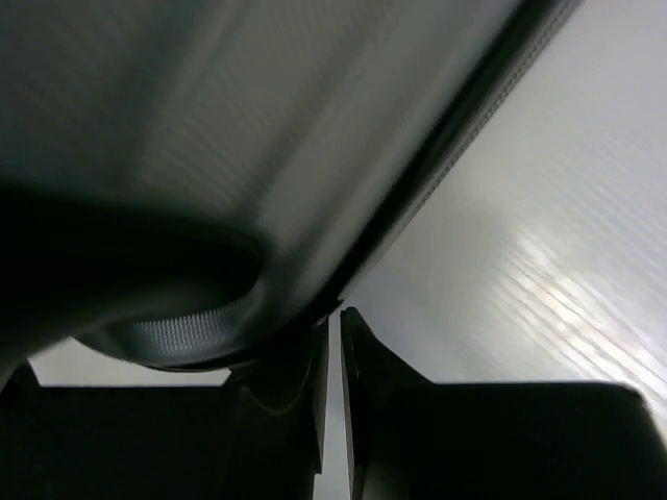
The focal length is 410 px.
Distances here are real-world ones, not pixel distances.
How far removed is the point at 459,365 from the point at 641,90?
159 millimetres

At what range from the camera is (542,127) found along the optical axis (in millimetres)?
199

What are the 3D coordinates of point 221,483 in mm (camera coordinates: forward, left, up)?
(37, 11, -21)

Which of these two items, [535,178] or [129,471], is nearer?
[129,471]

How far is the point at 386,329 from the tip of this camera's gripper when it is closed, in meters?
0.082

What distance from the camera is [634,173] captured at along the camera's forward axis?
7.40 inches

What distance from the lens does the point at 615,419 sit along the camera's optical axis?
3.1cm

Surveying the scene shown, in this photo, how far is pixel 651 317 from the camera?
18.8 centimetres

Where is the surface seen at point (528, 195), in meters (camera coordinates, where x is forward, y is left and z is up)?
(0.201, -0.097, 0.032)

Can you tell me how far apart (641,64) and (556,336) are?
0.445 feet

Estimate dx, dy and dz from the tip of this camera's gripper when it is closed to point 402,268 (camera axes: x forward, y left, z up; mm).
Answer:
(71, -39, 16)

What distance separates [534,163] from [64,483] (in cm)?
21.8

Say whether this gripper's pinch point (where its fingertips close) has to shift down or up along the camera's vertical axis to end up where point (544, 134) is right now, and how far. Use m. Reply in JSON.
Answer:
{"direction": "up", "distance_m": 0.083}

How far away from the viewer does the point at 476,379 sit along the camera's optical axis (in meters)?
0.209

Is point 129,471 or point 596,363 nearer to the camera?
point 129,471

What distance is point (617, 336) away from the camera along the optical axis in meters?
0.192

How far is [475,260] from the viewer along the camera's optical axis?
0.210 m

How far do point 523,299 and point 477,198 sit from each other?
0.056 metres

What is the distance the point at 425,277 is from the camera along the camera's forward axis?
21.7 cm

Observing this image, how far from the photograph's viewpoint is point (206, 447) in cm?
3.4

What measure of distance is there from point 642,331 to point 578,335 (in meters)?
0.027

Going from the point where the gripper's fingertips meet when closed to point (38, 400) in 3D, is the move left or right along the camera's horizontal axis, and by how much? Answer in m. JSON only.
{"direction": "left", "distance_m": 0.021}

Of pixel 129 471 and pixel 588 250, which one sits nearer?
pixel 129 471

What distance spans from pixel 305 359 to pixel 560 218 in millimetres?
162

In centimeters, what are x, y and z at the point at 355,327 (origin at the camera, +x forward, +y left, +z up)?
(11.8, -0.6, -2.0)
